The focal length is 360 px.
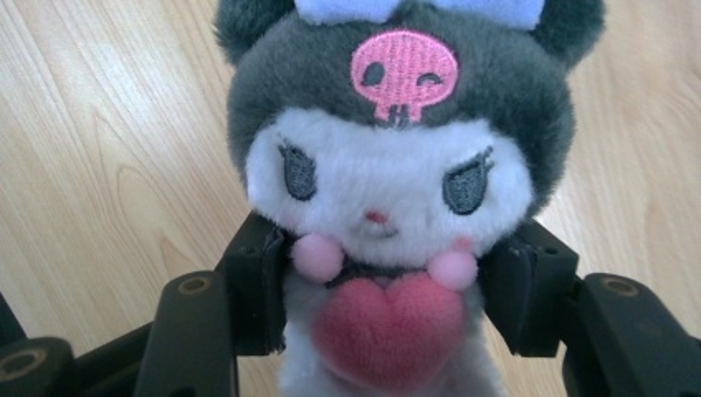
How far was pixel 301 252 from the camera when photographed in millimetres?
77

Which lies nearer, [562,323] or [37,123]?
[562,323]

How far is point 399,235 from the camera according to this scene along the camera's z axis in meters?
0.074

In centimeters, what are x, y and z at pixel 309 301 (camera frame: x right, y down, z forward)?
(-0.9, 2.3, 7.9)

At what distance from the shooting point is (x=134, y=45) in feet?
0.580

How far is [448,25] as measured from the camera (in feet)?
0.206

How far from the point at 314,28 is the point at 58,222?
8.02 inches

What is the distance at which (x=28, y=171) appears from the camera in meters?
0.190

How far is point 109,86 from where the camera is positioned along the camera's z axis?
0.181 metres

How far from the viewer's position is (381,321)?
0.235ft

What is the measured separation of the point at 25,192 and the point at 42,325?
0.251 ft

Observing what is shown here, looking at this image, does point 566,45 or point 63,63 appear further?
point 63,63

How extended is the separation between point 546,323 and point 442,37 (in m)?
0.060

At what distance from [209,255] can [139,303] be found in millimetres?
51

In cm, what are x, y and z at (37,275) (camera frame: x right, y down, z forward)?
(-17.5, 4.3, 19.9)

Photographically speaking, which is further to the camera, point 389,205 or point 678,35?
point 678,35

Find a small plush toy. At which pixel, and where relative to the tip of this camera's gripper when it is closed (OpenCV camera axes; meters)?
[384, 199], offset (-0.002, -0.006, -0.042)

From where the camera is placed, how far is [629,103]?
0.169 metres
